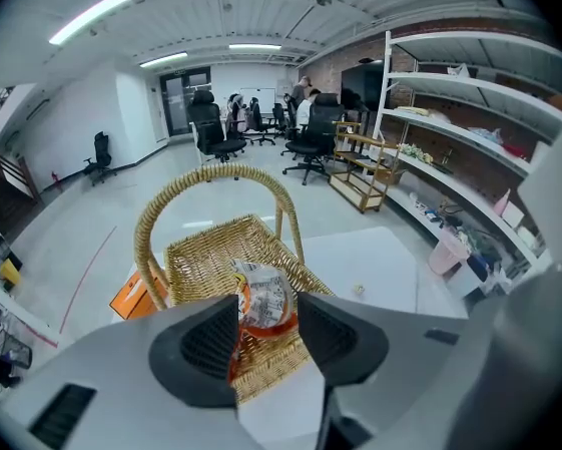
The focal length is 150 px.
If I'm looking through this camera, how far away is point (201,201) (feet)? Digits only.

4.8

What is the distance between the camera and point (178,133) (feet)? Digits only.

13.3

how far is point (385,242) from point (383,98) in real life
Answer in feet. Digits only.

5.8

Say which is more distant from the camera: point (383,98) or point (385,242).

point (383,98)

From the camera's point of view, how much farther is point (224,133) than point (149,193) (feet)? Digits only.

1.9

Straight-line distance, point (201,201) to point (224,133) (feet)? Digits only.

4.8

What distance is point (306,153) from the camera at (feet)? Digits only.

5.5

